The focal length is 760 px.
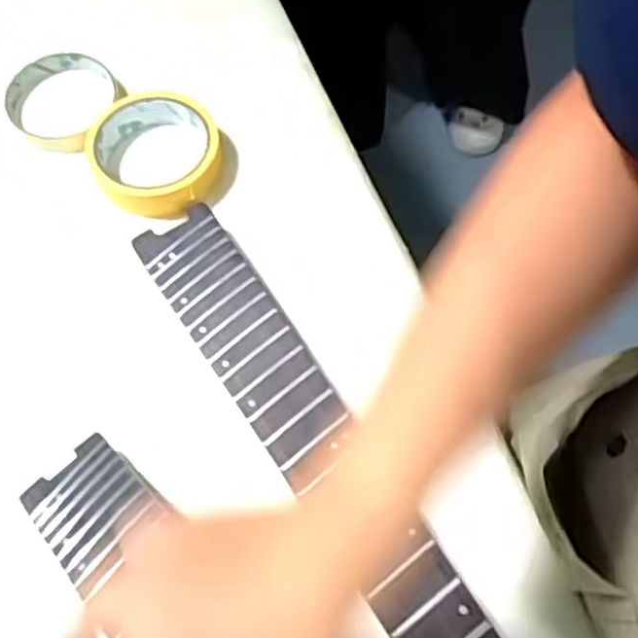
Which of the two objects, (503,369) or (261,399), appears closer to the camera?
(503,369)

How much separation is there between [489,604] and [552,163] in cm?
26.9

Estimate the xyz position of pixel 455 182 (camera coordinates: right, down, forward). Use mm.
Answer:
(267, -266, 1484)

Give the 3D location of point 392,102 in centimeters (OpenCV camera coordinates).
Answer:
(14.4, -42.2, 149.3)

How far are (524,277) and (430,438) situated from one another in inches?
2.87

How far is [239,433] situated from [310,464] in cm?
4.7

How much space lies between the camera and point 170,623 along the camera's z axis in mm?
250

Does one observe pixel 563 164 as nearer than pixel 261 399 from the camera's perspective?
Yes

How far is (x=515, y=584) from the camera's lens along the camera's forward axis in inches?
17.10

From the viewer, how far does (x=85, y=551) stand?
37.5 centimetres

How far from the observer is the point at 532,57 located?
4.026ft

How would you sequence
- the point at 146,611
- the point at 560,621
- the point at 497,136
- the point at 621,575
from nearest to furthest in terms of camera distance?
1. the point at 146,611
2. the point at 621,575
3. the point at 560,621
4. the point at 497,136

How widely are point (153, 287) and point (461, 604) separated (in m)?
0.26

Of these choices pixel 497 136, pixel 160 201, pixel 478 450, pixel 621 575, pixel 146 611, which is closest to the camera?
pixel 146 611

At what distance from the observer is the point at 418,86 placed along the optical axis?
1.48 metres

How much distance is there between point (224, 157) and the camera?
0.53 metres

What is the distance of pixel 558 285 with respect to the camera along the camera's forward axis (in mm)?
296

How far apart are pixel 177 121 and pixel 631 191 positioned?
0.37 m

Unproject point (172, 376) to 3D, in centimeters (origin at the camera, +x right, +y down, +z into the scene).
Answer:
(-9.1, 3.6, 47.1)

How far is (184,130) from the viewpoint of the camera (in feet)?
1.87

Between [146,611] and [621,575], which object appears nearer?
[146,611]

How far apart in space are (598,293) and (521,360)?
0.132ft

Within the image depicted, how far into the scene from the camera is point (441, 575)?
0.39 m
